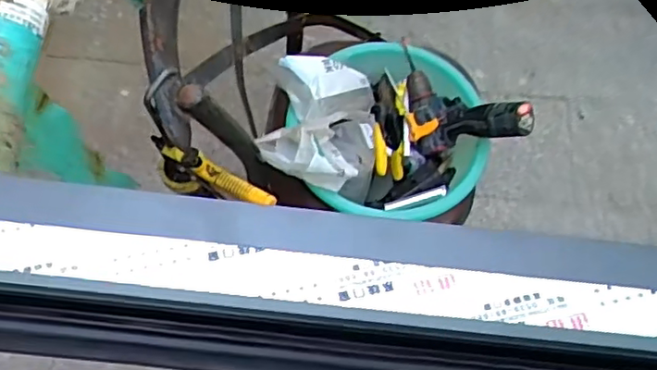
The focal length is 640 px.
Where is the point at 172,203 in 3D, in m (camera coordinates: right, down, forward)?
(-0.073, 0.009, 0.298)

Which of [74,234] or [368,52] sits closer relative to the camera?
[74,234]

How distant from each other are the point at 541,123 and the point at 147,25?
4.234ft

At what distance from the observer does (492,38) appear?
1815 millimetres

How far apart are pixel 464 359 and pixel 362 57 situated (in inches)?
31.67

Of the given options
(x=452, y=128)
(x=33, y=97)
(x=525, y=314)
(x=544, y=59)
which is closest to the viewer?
(x=525, y=314)

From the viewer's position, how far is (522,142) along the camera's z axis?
1692 millimetres

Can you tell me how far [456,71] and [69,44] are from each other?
1166 millimetres

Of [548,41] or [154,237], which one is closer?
[154,237]

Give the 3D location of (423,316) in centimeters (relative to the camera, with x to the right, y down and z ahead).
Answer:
(4.5, 6.3, 30.3)

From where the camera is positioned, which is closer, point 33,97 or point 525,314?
point 525,314

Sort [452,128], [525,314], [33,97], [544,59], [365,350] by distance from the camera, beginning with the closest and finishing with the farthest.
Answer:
[525,314]
[365,350]
[33,97]
[452,128]
[544,59]

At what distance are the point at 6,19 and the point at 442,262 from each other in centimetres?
33.4

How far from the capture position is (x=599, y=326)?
296mm

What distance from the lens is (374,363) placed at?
1.159ft

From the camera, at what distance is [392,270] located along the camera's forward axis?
30.1cm

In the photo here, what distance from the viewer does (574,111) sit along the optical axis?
172.7 centimetres

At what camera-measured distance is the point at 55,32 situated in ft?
5.617

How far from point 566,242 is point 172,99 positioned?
482mm

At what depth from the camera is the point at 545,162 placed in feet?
5.516

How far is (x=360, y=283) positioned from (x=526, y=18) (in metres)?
1.673

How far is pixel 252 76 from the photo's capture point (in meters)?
1.676

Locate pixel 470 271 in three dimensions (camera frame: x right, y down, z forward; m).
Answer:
(0.067, 0.041, 0.303)
